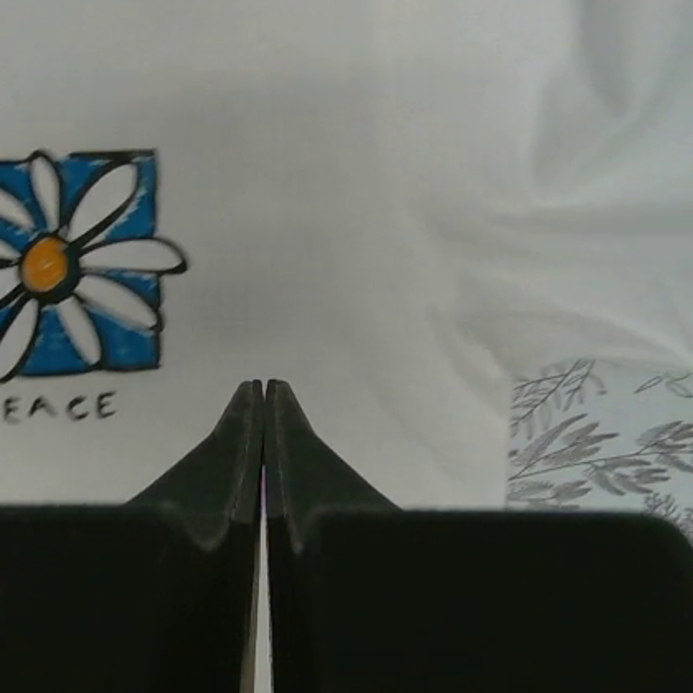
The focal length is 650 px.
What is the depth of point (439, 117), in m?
0.187
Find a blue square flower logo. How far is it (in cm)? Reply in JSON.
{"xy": [45, 256], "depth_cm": 20.0}
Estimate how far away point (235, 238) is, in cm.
19.8
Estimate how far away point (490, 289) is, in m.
0.202
